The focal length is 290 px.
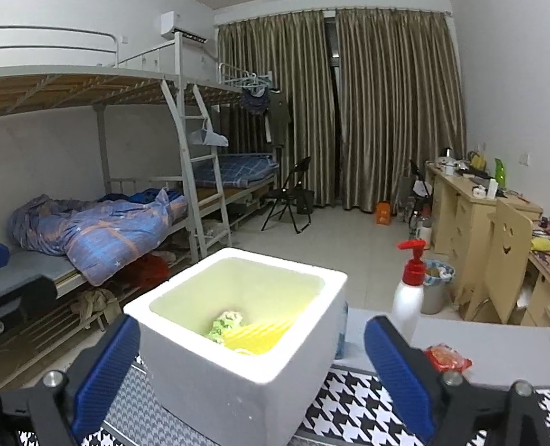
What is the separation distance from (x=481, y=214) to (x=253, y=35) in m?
3.697

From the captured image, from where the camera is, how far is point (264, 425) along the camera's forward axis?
194 mm

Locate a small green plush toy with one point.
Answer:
(224,323)

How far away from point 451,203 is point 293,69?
2608 millimetres

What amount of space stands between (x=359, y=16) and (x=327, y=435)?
4170 mm

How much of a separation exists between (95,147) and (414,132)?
11.787 ft

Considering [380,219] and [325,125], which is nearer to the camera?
[380,219]

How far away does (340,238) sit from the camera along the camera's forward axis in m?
2.912

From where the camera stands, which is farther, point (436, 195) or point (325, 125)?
point (325, 125)

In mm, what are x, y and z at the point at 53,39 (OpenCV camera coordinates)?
(-1797, -1595, 1531)

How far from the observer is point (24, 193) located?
1.579m

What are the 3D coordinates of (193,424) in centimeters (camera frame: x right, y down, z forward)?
(-8.9, 23.3, 26.7)

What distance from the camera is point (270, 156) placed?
3865 mm

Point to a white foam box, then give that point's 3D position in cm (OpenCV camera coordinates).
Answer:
(236, 383), at (-2.6, 11.7, 18.8)

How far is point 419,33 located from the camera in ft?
9.217

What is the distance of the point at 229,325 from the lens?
0.362 metres

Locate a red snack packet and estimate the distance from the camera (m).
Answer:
[448, 359], 0.336 m

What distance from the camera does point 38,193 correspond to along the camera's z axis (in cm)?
170.2

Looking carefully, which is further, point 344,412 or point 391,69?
point 391,69

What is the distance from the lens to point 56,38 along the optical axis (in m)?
1.554
